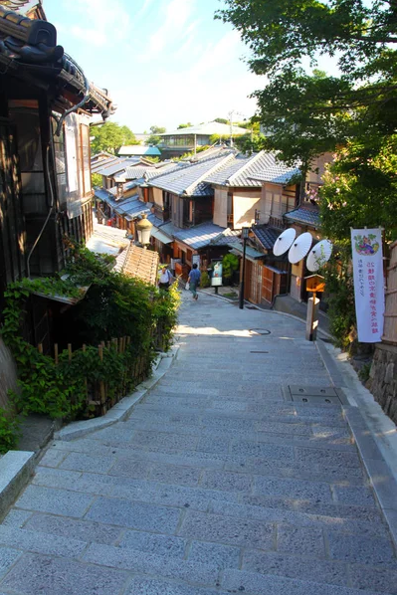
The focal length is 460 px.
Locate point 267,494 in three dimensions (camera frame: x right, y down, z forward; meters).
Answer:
(0.76, 2.17, 5.12)

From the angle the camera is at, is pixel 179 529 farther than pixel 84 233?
No

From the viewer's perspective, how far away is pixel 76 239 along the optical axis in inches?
398

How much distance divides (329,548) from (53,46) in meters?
5.73

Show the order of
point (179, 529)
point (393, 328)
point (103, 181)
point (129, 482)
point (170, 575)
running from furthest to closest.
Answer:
point (103, 181), point (393, 328), point (129, 482), point (179, 529), point (170, 575)

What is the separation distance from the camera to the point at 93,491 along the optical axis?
198 inches

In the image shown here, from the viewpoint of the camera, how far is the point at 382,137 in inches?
284

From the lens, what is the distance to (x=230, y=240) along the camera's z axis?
29299 millimetres

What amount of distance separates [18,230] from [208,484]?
179 inches

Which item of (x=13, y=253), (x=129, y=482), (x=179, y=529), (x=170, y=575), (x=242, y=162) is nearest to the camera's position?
(x=170, y=575)

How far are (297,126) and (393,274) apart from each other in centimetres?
336

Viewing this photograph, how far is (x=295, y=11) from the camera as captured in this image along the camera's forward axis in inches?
257

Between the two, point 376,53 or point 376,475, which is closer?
point 376,475

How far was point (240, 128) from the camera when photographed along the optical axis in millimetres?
78194

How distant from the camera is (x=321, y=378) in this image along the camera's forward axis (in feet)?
34.6

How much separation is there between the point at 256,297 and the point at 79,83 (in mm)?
21005

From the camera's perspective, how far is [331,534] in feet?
14.3

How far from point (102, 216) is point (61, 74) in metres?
50.7

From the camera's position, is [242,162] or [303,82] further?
[242,162]

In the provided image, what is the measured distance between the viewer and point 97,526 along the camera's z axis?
4394 mm

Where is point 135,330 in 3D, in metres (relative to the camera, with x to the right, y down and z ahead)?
(-1.15, 0.61, 8.49)

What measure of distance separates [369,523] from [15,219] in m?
6.00

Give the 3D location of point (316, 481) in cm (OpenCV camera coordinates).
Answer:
(138, 214, 542)
